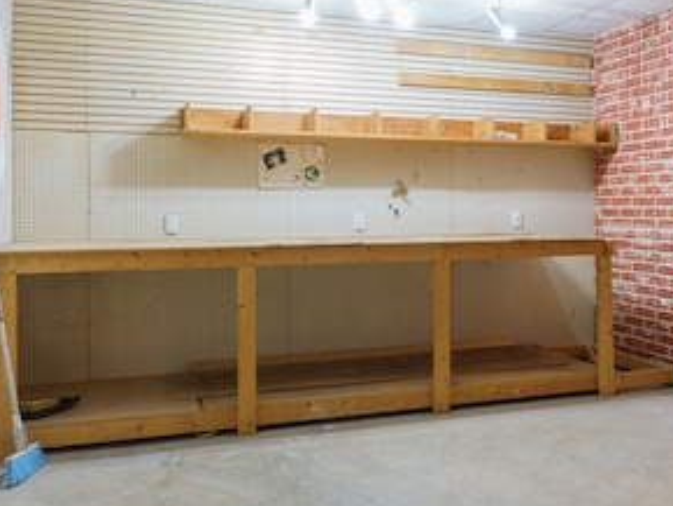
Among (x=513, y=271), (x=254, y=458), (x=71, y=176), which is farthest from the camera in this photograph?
(x=513, y=271)

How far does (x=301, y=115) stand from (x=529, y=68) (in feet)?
6.69

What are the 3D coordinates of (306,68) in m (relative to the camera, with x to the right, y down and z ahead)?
(-0.22, -1.38, 4.78)

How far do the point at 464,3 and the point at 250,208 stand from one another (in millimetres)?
2105

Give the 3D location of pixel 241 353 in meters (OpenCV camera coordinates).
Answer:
(-0.52, 0.54, 3.70)

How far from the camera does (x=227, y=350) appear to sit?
4.72 meters

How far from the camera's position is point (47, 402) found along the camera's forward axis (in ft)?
12.5

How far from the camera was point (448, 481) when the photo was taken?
120 inches

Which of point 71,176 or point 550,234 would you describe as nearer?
point 71,176

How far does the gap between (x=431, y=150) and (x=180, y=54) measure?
2.00m

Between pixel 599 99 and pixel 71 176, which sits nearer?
pixel 71 176

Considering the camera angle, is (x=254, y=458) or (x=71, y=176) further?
(x=71, y=176)

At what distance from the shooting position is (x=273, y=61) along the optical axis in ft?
15.4

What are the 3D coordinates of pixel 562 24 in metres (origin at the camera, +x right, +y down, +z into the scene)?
(1.78, -1.80, 4.91)

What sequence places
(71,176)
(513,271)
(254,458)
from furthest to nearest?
(513,271) > (71,176) > (254,458)

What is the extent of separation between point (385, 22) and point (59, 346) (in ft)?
10.7

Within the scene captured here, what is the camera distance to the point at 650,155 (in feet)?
15.7

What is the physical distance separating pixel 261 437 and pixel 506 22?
11.3 feet

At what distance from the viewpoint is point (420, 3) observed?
4465mm

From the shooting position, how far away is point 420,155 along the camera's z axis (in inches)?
198

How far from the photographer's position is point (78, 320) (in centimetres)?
444

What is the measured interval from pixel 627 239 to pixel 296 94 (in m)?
2.83

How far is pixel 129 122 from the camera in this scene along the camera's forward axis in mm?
4475
